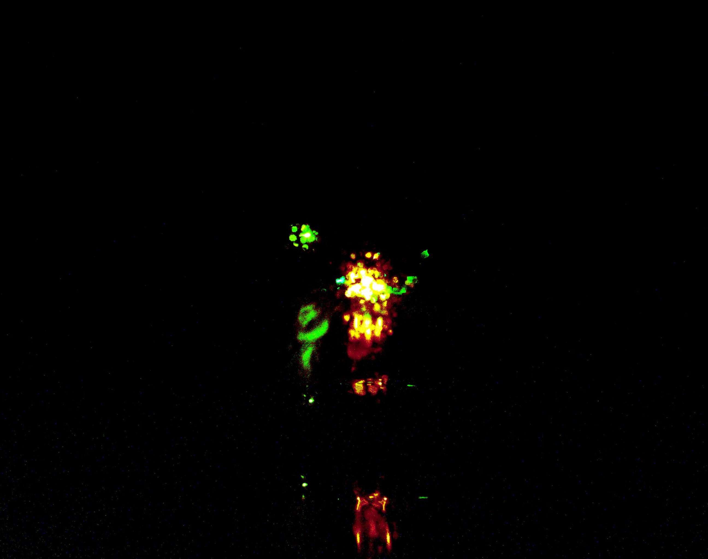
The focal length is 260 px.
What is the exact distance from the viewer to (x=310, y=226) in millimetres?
25476

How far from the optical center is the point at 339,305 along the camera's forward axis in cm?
1527

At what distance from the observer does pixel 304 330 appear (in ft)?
25.6

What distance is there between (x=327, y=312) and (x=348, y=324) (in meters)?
3.14

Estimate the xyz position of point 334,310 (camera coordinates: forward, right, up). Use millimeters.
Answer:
(12758, -1165, -1559)

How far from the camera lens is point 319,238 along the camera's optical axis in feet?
96.5

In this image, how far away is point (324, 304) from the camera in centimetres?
1639

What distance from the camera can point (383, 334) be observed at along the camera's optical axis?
7.01 m

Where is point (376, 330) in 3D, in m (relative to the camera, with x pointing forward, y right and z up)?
(7.79, 0.52, -1.54)

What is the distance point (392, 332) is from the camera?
7539 mm

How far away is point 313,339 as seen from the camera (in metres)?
6.72

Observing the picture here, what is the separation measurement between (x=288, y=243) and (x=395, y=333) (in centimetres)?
1929

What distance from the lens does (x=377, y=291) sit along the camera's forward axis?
15561mm

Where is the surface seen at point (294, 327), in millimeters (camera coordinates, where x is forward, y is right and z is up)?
(8459, -2069, -1580)
